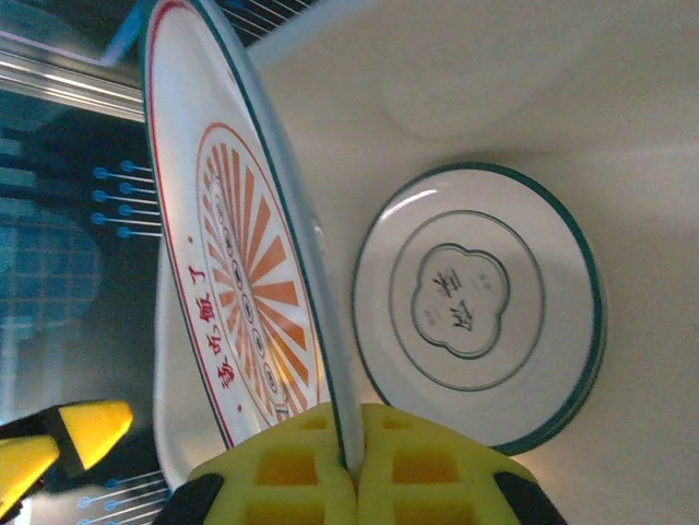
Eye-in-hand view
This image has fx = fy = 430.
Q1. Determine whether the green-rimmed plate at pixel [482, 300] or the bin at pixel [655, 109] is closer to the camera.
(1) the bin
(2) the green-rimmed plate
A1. (1) the bin

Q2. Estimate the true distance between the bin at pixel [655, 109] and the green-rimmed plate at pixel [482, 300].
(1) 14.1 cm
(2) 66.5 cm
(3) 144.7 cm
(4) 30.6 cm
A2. (1) 14.1 cm

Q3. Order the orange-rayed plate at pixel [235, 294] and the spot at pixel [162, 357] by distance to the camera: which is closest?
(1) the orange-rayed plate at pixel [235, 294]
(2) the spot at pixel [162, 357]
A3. (1) the orange-rayed plate at pixel [235, 294]

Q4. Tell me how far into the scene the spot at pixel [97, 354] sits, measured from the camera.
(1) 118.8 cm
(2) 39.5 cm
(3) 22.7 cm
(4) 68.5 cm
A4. (4) 68.5 cm

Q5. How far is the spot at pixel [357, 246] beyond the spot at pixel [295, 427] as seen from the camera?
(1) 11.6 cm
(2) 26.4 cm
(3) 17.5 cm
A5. (2) 26.4 cm

